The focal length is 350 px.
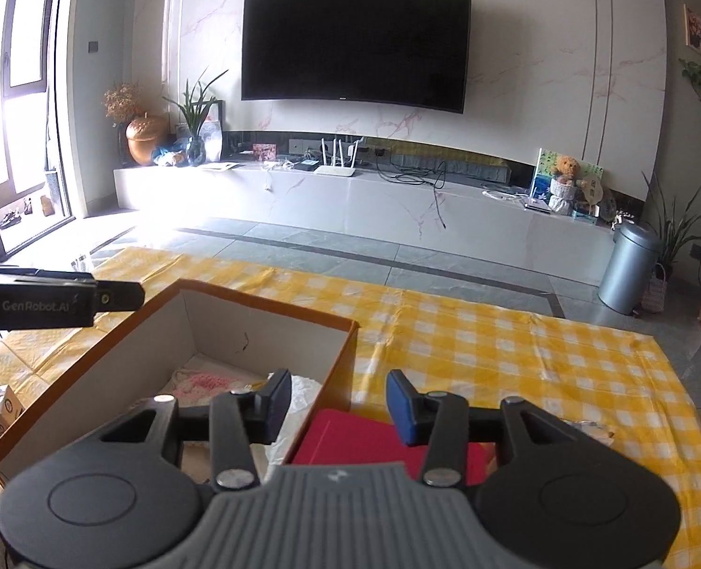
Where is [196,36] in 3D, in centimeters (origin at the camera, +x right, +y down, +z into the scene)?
(-94.5, -156.2, 164.1)

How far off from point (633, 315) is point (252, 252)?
1.857 meters

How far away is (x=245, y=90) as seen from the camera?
167.4 centimetres

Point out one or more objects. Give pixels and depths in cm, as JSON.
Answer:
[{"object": "red book", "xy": [346, 440], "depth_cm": 20.4}]

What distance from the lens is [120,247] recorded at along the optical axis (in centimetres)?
160.0

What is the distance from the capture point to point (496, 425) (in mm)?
82

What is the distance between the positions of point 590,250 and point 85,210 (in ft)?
10.380

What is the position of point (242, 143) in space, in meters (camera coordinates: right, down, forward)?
(-0.653, -0.864, 1.964)

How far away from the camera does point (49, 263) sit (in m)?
1.432

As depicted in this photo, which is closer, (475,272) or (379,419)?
(379,419)

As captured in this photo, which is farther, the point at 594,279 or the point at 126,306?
the point at 594,279

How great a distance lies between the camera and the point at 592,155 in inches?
56.54

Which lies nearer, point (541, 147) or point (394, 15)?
point (394, 15)

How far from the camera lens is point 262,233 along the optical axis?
1771mm

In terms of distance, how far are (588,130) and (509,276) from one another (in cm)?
91.7

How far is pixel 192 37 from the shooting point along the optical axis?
1.651 metres

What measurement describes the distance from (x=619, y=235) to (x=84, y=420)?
1.848m

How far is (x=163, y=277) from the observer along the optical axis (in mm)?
573
